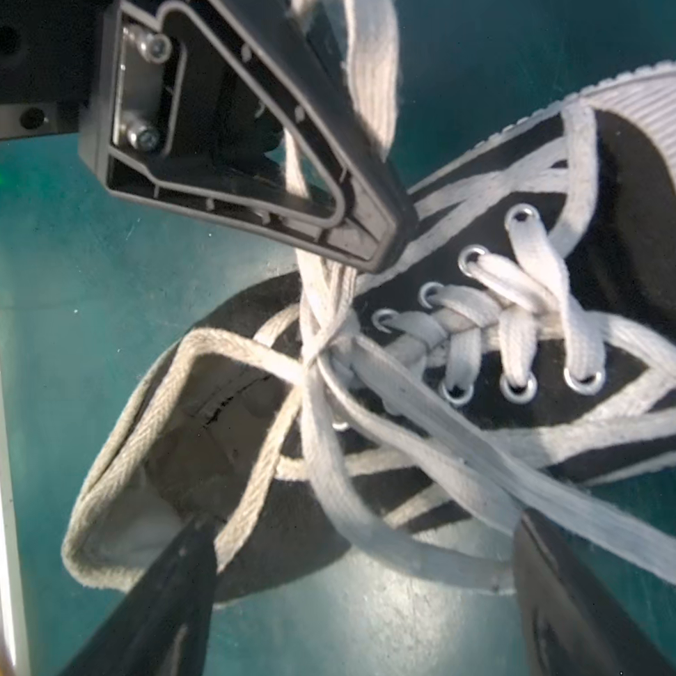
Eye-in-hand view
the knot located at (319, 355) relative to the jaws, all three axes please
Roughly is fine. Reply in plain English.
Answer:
Should be 1 cm to the left, 2 cm up and 3 cm forward.
